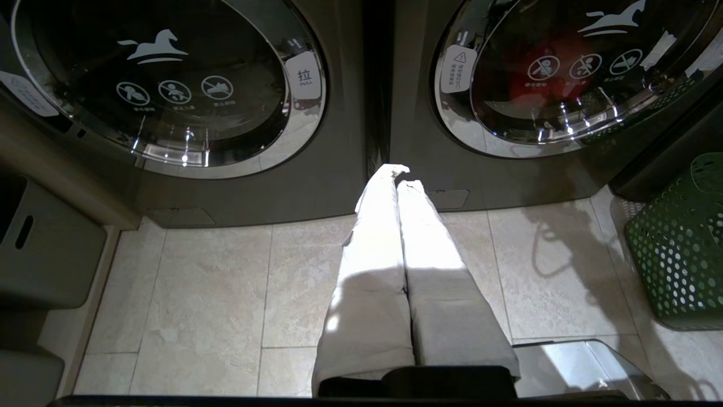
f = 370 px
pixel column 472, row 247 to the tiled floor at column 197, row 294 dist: 826 mm
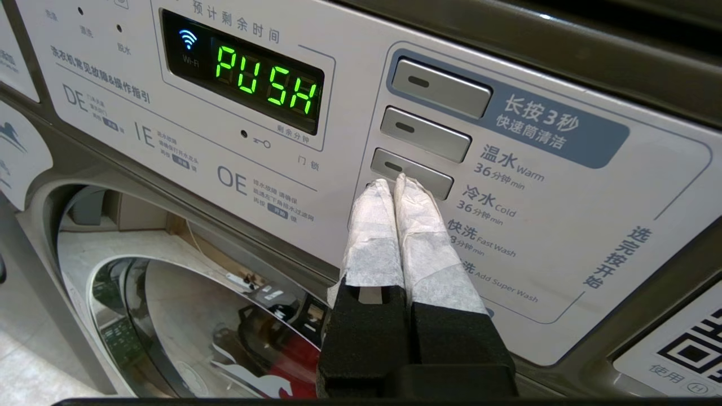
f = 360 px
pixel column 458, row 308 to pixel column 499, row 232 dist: 74 mm
